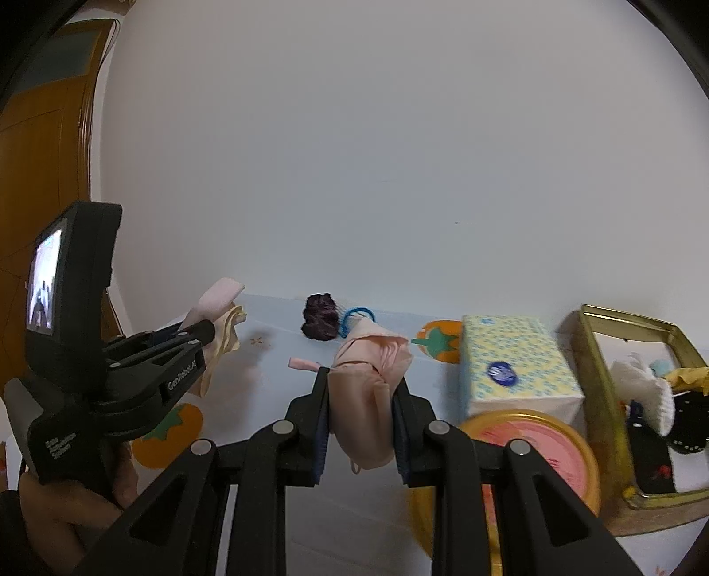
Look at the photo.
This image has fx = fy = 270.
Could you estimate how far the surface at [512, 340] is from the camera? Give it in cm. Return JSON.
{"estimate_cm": 20.7}
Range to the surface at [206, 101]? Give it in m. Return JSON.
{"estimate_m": 0.330}
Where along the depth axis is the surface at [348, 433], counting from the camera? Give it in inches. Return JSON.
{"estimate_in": 3.6}
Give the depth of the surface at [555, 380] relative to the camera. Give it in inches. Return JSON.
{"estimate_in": 6.2}
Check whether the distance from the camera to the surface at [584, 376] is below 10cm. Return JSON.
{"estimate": false}
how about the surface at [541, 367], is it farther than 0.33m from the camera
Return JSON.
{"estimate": false}
